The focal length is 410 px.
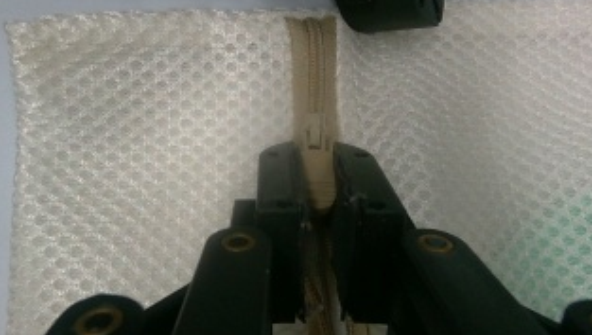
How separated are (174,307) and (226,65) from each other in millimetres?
75

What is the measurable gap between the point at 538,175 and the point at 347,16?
0.072 metres

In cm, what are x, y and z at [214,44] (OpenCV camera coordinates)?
(-2.4, -3.6, 11.9)

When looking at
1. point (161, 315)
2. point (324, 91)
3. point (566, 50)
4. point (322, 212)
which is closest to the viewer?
point (161, 315)

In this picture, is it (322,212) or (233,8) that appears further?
(233,8)

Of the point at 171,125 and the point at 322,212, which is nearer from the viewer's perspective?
the point at 322,212

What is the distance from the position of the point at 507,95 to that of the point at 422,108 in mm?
28

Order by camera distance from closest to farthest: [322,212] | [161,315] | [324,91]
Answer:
[161,315], [322,212], [324,91]

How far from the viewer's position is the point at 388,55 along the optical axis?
0.127 m

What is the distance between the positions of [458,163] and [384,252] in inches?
2.37

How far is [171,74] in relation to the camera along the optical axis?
0.116 meters

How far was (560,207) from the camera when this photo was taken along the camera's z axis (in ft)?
0.398

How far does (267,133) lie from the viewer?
10.4cm

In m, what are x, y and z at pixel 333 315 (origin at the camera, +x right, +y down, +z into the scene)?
(0.008, 0.032, 0.092)

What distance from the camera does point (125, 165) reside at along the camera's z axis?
4.40 inches

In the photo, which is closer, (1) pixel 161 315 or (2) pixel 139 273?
(1) pixel 161 315

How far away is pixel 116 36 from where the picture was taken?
115 millimetres

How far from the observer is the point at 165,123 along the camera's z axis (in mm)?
115

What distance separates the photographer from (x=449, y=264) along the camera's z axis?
0.065m

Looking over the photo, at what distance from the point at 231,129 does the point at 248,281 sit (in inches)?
2.51

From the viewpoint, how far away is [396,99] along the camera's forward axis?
0.409ft

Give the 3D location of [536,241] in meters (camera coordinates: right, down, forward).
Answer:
(0.067, 0.021, 0.120)
